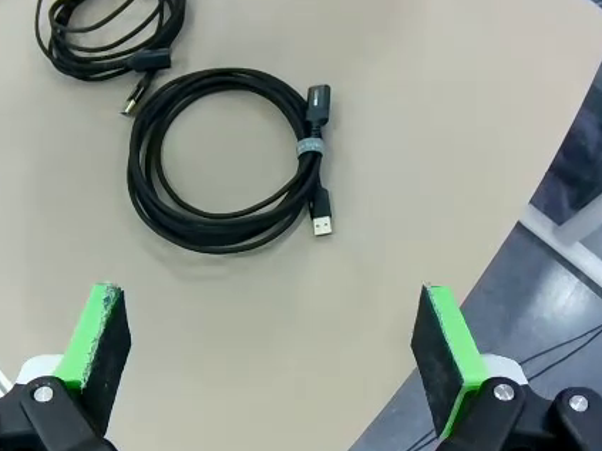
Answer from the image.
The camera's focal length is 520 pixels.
- Does point column 248, row 409 or point column 601, row 266 sit farther from the camera?
- point column 601, row 266
- So how far away from us is point column 487, row 343 in this picture?
- 117.9 cm
- I need to know if point column 236, row 128 is closer than 20 cm to the camera. Answer yes or no.
- no
- Is it point column 262, row 3 or point column 436, row 320 that's farther from the camera?
- point column 262, row 3
- Point column 249, row 189 — depth?
- 37.8 cm
